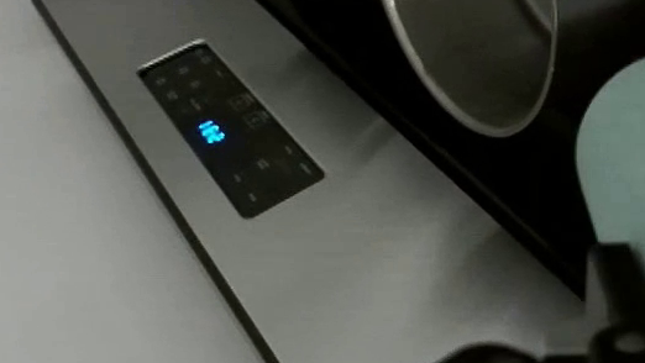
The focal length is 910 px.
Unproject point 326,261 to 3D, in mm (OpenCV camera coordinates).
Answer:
(4, 55, 628)

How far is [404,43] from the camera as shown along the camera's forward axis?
1.952 ft

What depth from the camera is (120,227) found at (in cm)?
82.2

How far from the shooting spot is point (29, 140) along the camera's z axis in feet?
3.196

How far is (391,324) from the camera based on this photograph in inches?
22.30

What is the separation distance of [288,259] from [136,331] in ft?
0.495

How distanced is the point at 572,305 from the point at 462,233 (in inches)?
4.00

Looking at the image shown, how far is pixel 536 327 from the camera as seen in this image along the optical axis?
21.16 inches

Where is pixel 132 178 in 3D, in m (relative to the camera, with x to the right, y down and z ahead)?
(-0.169, -0.002, 0.874)

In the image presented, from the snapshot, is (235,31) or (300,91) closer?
(300,91)

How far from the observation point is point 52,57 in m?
1.102

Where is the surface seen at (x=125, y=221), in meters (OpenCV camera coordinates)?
(-0.166, 0.035, 0.826)

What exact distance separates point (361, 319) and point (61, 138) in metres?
0.492

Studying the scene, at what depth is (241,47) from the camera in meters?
0.896

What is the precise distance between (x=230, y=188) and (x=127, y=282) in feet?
0.387

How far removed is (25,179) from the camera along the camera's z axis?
919 mm

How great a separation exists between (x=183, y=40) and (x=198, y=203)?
0.276 meters

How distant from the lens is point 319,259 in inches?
24.79

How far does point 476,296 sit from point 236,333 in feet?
0.654
